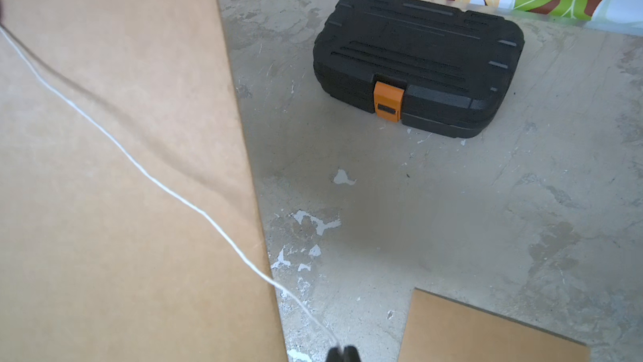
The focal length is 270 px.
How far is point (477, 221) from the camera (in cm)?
32.3
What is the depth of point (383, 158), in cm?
36.8
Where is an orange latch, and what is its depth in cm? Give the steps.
Position in the image: (388, 95)
Edges: (385, 118), (389, 85)
Size in pixels = sqrt((389 - 385)^2 + (118 - 85)^2) = 33 px
Physical size ≈ 4.5 cm
Depth = focal length * physical size / size in pixels = 270 * 4.5 / 33 = 36.8 cm
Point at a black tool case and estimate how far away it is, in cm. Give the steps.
Position in the image: (434, 50)
Edges: (317, 35), (509, 85)
Size in pixels = sqrt((509 - 317)^2 + (85 - 35)^2) = 198 px
Physical size ≈ 24.8 cm
Depth = focal length * physical size / size in pixels = 270 * 24.8 / 198 = 33.8 cm
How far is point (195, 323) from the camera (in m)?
0.121
